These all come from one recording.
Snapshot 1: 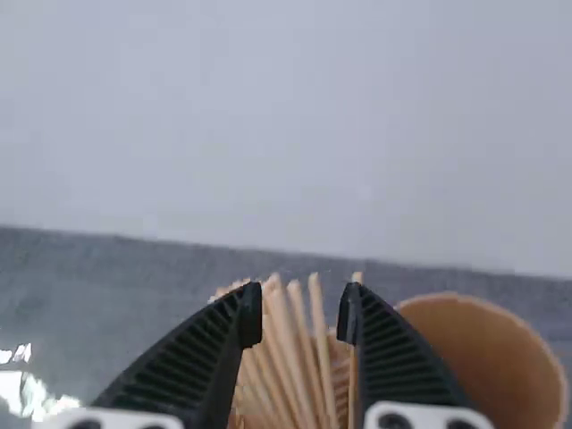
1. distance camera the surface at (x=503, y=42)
about 30.1 centimeters
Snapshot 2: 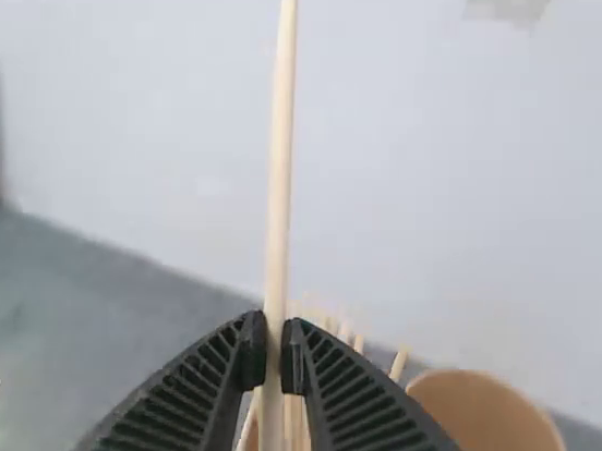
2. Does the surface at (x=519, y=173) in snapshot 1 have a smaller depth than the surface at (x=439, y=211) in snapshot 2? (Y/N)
Y
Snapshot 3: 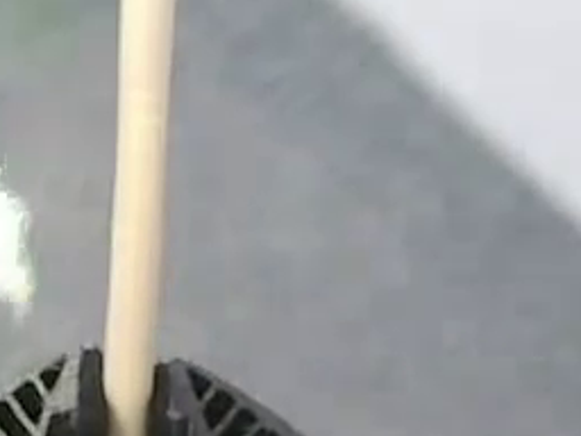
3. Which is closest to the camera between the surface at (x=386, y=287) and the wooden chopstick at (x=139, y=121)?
the wooden chopstick at (x=139, y=121)
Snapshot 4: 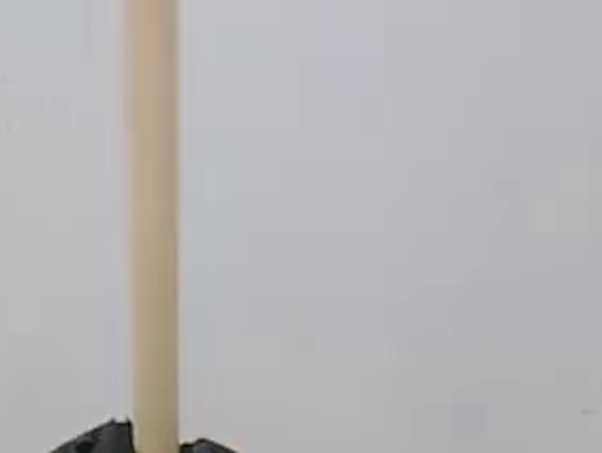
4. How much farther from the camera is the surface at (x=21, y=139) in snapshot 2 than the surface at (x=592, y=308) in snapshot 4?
19.1 centimeters
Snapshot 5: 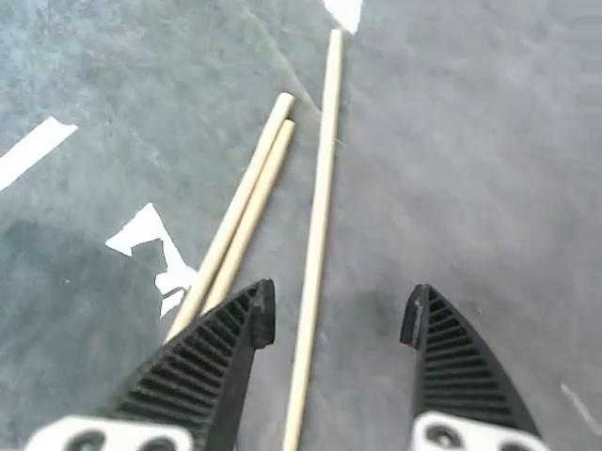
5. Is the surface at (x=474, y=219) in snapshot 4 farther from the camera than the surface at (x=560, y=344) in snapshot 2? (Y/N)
N
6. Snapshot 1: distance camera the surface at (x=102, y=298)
about 43.1 centimeters
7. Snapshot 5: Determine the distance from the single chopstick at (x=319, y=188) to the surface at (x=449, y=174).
about 5.5 centimeters
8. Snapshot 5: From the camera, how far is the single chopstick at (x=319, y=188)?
about 18.5 centimeters
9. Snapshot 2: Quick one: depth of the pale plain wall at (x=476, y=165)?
about 41.7 centimeters
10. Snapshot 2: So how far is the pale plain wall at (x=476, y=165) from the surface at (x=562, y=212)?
about 8.1 centimeters
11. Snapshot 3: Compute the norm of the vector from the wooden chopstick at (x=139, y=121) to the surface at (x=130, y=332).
about 2.6 centimeters
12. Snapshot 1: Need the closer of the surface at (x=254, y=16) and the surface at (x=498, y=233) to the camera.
the surface at (x=254, y=16)
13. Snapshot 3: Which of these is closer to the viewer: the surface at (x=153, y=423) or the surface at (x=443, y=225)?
the surface at (x=153, y=423)
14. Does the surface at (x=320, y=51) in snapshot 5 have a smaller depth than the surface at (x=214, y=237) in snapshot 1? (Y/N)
Y
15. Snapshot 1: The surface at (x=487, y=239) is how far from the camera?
about 41.5 centimeters
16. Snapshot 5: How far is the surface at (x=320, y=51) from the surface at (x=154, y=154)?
about 8.8 centimeters
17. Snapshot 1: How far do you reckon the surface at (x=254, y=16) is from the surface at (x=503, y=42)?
about 18.9 centimeters
